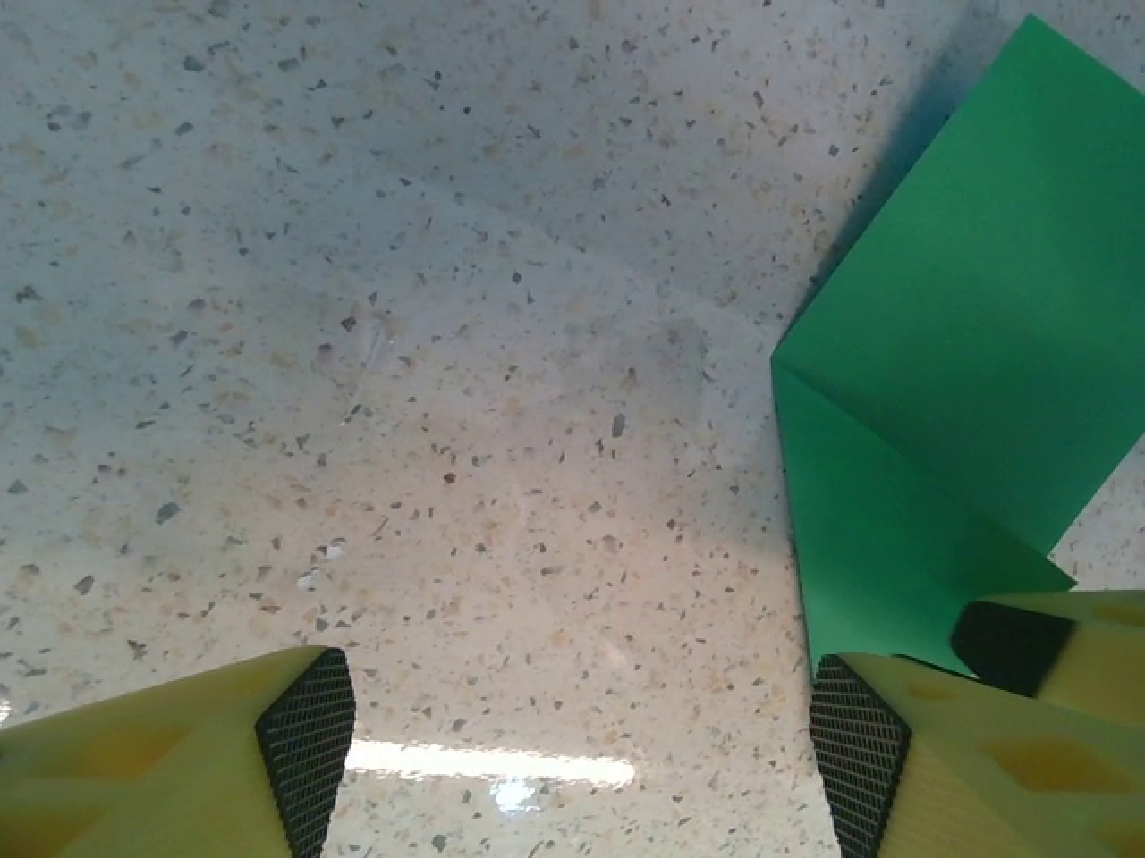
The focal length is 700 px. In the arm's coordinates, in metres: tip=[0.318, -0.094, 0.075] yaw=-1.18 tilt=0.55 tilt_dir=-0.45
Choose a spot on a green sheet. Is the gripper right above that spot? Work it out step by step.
Green sheet: at (959, 376)
Spot straight below the gripper: (458, 552)
Error right in the picture: about 0.129 m
Error up in the picture: about 0.037 m
Picture right, in the arm's axes = (cos(yaw), sin(yaw)) = (cos(-1.18), sin(-1.18)) = (0.381, -0.925)
Picture up, in the arm's axes = (-sin(yaw), cos(yaw)) = (0.925, 0.381)
Move = error right * picture right + error up * picture up = 0.129 * (0.381, -0.925) + 0.037 * (0.925, 0.381) = (0.083, -0.105) m
Goal = tip + move = (0.318, -0.094) + (0.083, -0.105) = (0.401, -0.199) m
Distance to move = sqrt(0.083^2 + (-0.105)^2) = 0.134 m
Lined up (within 0.02 m)? 0.134 >= 0.02, so no
